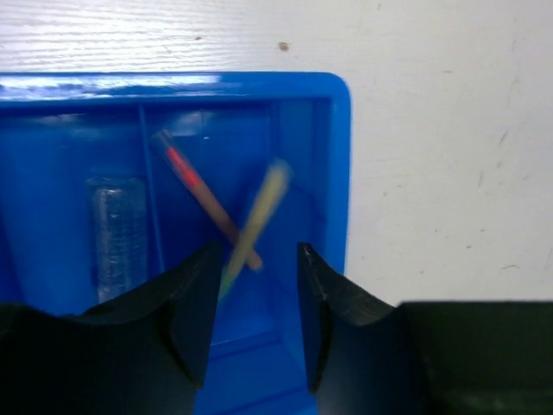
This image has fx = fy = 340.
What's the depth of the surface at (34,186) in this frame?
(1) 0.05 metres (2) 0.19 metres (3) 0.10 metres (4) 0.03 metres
2

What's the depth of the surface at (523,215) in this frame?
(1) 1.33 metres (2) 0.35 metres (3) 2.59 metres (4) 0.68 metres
2

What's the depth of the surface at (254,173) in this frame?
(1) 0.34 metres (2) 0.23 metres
2

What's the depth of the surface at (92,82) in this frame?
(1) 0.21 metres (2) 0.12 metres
2

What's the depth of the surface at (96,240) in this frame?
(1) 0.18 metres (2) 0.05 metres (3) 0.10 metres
1

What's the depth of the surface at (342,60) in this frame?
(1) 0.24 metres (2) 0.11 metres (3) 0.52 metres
1

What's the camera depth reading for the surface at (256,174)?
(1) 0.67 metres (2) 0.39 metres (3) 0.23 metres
3

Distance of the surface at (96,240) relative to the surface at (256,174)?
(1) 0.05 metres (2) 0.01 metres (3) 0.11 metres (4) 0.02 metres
3

